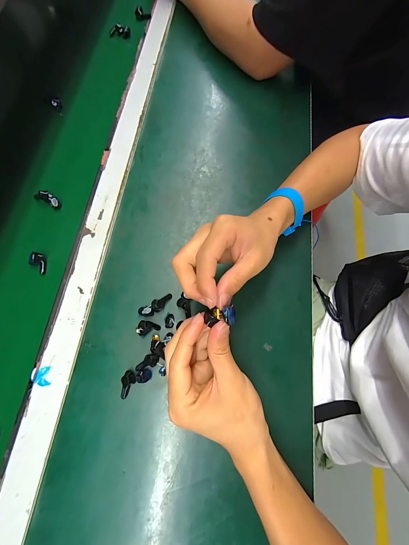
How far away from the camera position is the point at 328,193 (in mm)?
334

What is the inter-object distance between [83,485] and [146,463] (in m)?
0.07

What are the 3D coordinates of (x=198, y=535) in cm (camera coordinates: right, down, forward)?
(-0.7, 27.5, 25.5)

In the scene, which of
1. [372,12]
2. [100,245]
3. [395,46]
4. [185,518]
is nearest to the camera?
[185,518]

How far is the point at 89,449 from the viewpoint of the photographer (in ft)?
0.90

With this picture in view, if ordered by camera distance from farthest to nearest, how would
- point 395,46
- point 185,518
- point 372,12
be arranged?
point 395,46
point 372,12
point 185,518

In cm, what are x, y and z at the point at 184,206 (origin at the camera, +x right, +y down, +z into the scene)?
(-3.2, -10.4, 36.5)

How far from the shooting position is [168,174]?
38.1 centimetres

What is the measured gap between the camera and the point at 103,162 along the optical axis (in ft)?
1.25

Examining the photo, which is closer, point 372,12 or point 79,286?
point 79,286

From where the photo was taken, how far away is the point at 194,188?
37.3 centimetres

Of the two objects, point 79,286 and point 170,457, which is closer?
point 170,457

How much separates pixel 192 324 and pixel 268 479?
0.15 meters

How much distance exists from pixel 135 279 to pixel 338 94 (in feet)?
2.01

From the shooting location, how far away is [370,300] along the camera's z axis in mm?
382

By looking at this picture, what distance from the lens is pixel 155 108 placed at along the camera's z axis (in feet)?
1.35

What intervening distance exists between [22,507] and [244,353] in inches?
11.25

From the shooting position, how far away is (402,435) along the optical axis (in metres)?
0.27

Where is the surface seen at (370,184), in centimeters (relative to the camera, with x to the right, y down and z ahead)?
(23.2, -12.4, 32.1)

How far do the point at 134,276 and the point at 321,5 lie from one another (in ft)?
1.63

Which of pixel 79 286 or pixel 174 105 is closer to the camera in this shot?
pixel 79 286

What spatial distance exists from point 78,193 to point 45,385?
586 millimetres

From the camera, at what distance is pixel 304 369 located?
12.02 inches
